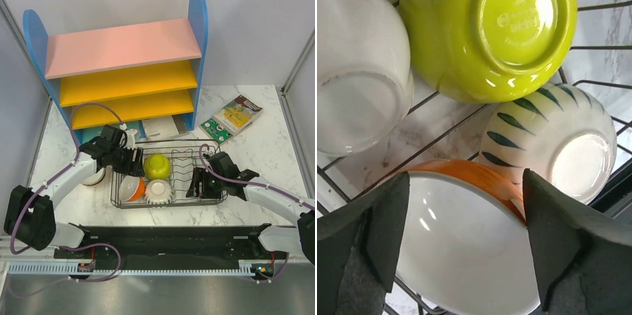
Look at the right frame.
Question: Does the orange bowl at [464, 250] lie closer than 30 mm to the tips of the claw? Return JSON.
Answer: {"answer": false}

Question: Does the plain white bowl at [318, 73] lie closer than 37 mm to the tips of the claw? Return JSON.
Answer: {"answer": false}

